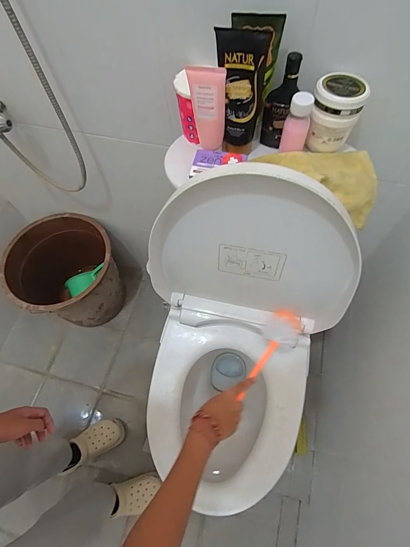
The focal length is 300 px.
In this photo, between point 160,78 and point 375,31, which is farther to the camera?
point 160,78

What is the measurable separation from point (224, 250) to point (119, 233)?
0.740m

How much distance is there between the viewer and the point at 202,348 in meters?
0.743

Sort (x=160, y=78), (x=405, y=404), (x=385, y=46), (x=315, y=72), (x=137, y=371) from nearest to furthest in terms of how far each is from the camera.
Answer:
(x=385, y=46) < (x=315, y=72) < (x=160, y=78) < (x=405, y=404) < (x=137, y=371)

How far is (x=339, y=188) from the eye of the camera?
0.471 m

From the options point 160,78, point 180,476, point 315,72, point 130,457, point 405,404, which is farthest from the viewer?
point 130,457

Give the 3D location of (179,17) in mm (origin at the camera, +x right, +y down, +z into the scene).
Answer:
(-45, -443, 512)

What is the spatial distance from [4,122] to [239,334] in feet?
2.485

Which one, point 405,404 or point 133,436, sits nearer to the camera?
point 405,404

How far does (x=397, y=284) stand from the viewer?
0.978 metres

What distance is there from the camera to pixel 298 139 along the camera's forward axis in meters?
0.496

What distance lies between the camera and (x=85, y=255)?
5.625 ft

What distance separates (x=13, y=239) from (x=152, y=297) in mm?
567

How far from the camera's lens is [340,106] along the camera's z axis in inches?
17.39

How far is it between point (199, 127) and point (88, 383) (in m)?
1.096

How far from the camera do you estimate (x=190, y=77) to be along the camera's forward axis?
0.430 m

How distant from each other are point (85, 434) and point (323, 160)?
114.0 centimetres

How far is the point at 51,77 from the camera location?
62.9cm

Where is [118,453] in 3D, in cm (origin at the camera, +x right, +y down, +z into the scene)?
(-32.5, 67.8, 111.5)

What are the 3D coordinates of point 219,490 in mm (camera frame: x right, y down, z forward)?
(31, 454, 619)

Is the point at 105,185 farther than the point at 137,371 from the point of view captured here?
No

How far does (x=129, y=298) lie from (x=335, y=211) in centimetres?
117.0

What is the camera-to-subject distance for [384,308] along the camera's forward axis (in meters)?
0.998
